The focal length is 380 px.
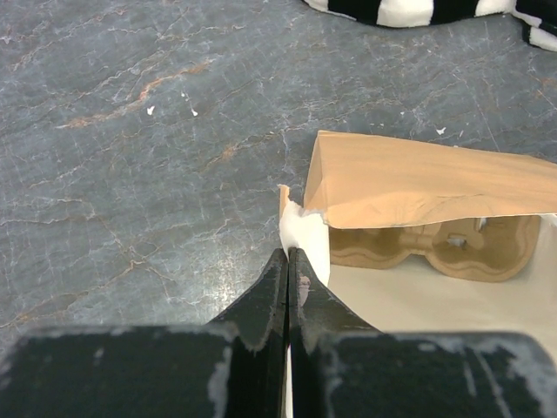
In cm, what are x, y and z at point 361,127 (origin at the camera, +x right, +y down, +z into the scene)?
(9.0, -8.8, 40.5)

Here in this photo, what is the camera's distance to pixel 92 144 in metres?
0.408

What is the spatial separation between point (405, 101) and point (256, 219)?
207 millimetres

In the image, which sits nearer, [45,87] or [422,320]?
[422,320]

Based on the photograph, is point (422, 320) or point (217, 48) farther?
point (217, 48)

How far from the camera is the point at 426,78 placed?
1.340 ft

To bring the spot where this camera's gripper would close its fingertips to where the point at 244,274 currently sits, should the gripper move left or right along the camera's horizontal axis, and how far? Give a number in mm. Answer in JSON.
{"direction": "left", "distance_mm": 39}

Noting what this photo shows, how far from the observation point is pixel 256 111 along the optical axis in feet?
1.339

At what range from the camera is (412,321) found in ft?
1.127

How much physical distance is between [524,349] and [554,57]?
510mm

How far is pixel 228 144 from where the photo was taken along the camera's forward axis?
405 mm

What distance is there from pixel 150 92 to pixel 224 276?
0.213 meters

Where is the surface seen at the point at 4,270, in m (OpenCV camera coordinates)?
(-0.282, 0.063, 0.397)

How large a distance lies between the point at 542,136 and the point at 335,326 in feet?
1.445

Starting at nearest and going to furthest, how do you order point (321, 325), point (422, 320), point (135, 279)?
point (321, 325)
point (422, 320)
point (135, 279)

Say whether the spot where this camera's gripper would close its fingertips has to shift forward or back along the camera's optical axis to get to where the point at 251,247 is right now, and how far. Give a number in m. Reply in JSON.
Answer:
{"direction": "forward", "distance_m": 0.246}

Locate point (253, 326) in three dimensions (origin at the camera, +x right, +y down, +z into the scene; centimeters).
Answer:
(-0.5, 2.4, 7.7)

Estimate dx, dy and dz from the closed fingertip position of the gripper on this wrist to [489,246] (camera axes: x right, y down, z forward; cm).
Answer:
(19.6, 1.6, 19.7)

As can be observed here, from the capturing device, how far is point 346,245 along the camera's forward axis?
1.143ft

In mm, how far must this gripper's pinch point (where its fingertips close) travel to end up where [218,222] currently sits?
257

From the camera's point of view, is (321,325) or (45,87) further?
(45,87)

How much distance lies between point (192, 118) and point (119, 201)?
0.382ft

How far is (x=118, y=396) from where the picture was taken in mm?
31

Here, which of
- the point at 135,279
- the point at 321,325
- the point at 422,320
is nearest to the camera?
the point at 321,325

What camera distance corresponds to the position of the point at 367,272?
356 mm

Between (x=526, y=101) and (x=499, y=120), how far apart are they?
40 mm

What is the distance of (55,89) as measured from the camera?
41.4 centimetres
